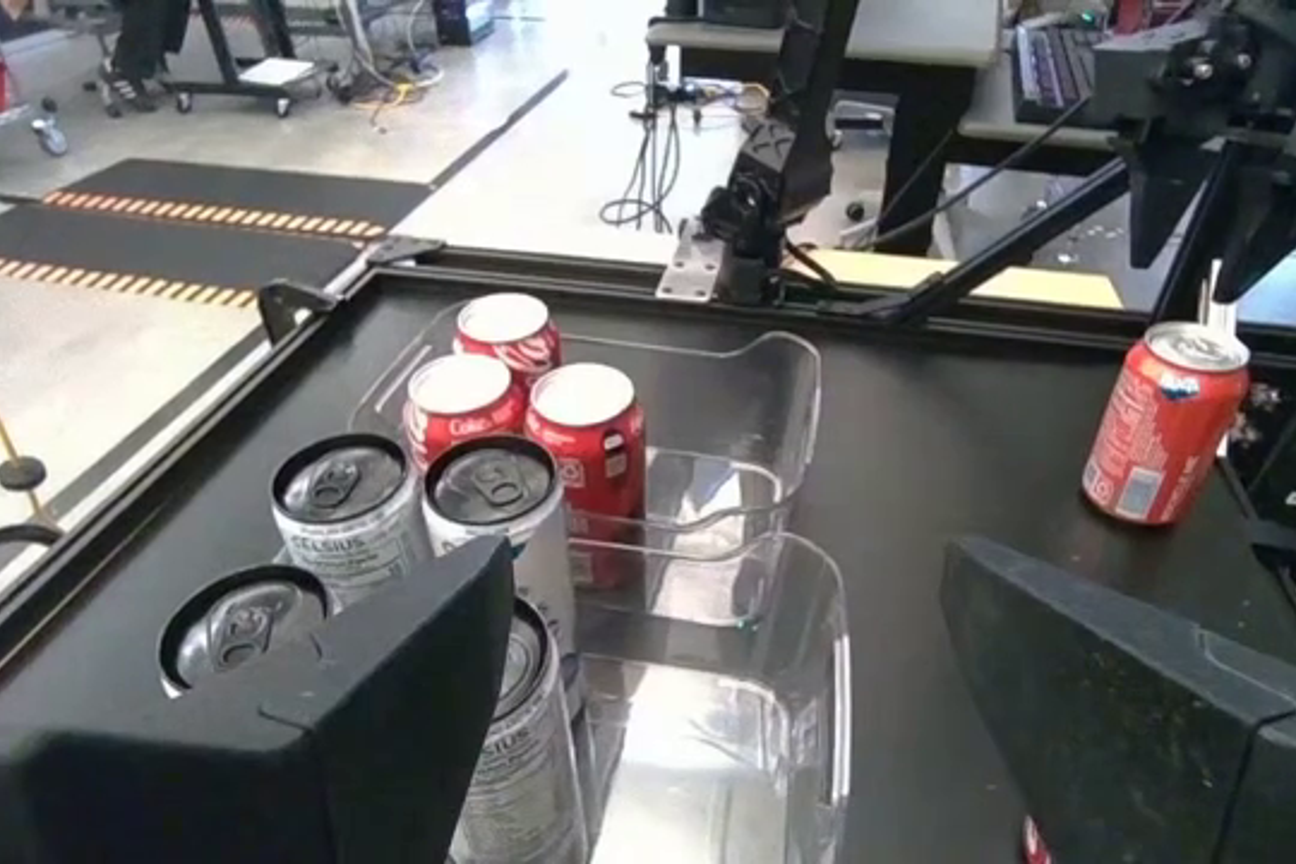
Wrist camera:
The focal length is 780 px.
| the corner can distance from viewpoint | 473 mm |
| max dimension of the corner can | 134 mm |
